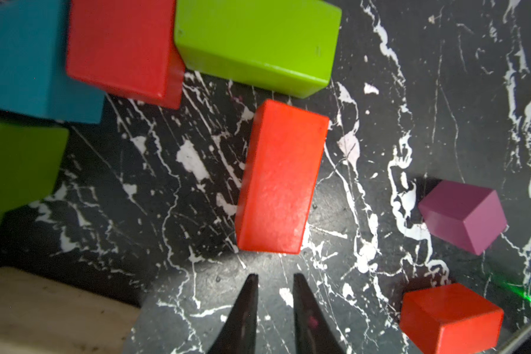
<question>Would the green bar at column 262, row 43 remain out ahead of the end effector after it moves 40 millimetres forward? Answer yes or no.</question>
<answer>No.</answer>
<question>how far left or right do the fingers have to go to be in line with the orange block at column 451, row 322
Don't use digits.</question>
<answer>One hundred thirteen millimetres right.</answer>
<question>Which side of the fingers is the red block at column 288, row 137 on, and how far over? Don't use digits.</question>
<answer>Four millimetres right.</answer>
<question>in gripper-cam coordinates, is the red block at column 288, row 137 an up move or a down move?</question>
<answer>Up.</answer>
<question>I need to point straight at the green bar at column 262, row 43. How much left/right, how much up/down? Don't use digits.</question>
<answer>Five millimetres left, then ninety-five millimetres up.</answer>
<question>how about the orange block at column 451, row 322, up or down from the gripper's centerline in the gripper cam?</question>
<answer>Down.</answer>
